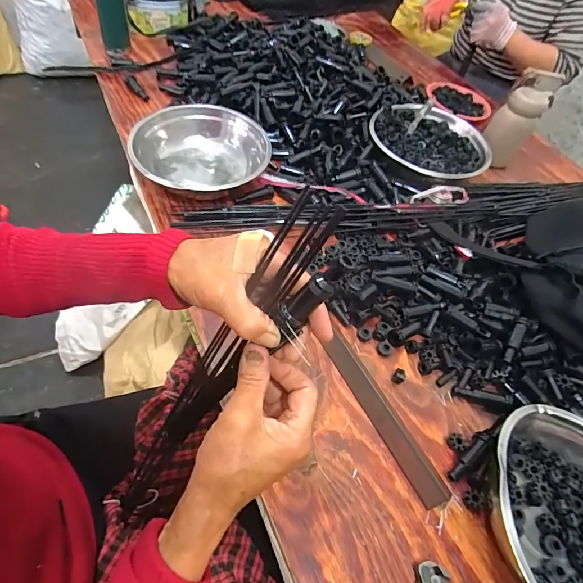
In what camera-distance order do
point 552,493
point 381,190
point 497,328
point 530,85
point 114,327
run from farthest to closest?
point 114,327
point 530,85
point 381,190
point 497,328
point 552,493

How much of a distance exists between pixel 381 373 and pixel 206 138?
20.33 inches

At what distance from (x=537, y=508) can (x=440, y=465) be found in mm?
105

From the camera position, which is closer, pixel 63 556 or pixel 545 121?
pixel 63 556

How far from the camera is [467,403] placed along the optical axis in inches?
19.73

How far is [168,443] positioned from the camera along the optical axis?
1.732ft

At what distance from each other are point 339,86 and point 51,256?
73.0 centimetres

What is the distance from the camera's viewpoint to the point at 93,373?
121.0cm

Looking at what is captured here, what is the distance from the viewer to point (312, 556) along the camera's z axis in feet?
1.221

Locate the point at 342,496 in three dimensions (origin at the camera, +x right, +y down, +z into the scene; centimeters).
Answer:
(5.2, 21.4, 40.7)

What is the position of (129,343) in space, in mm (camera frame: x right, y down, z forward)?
(-419, 133, 974)

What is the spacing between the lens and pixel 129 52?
87.0cm

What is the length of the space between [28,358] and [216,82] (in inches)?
40.84

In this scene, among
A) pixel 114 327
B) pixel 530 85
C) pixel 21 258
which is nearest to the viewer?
pixel 21 258

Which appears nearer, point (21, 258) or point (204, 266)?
point (204, 266)

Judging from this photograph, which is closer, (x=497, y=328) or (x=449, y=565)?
(x=449, y=565)

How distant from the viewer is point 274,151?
0.727m

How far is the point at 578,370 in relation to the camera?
52.3 cm

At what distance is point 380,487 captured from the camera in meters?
0.421

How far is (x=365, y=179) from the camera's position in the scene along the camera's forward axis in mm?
695

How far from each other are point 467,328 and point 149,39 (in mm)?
978

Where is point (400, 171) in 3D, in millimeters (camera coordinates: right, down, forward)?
(198, -221, 727)

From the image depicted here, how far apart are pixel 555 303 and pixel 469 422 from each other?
201 mm
